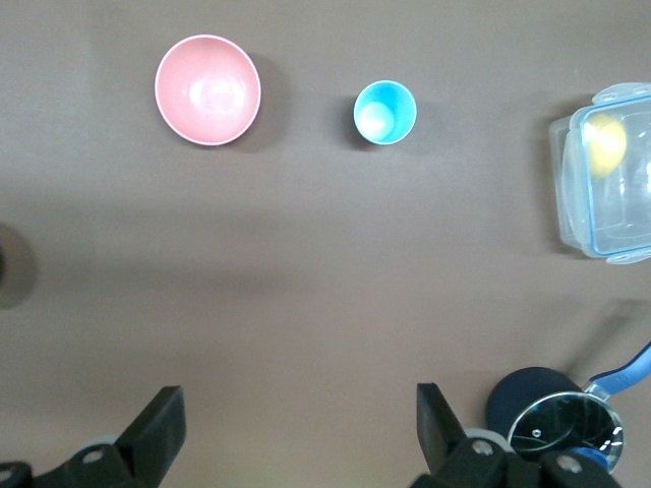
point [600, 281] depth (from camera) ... 61cm.
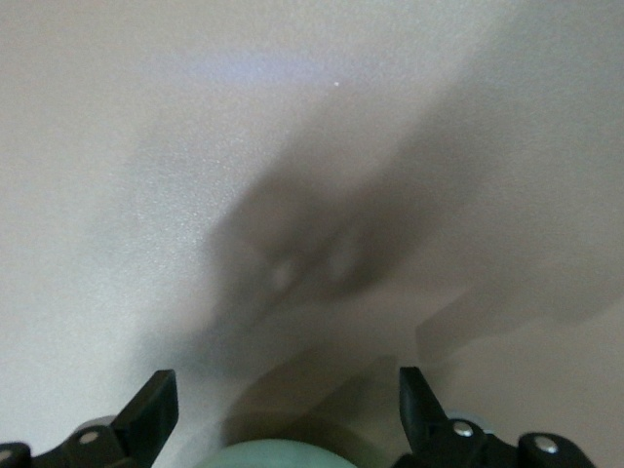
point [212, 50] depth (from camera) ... 12cm.
